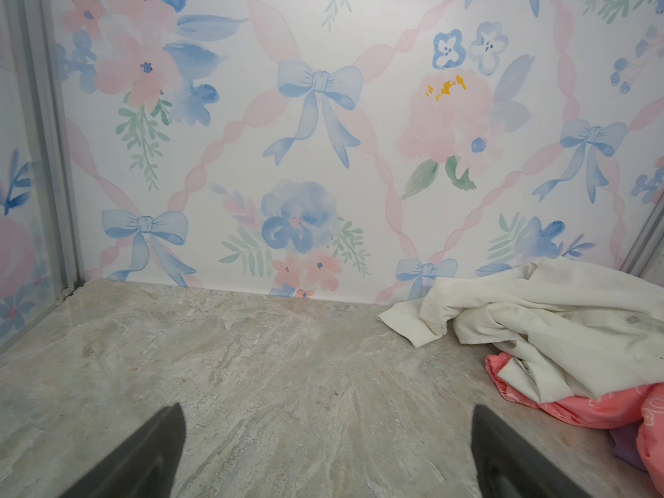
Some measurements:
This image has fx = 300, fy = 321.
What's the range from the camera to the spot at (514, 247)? approx. 0.675 meters
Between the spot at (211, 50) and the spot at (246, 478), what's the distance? approx. 0.540 meters
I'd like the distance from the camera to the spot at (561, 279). approx. 0.560 meters
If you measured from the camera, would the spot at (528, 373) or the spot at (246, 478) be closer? the spot at (246, 478)
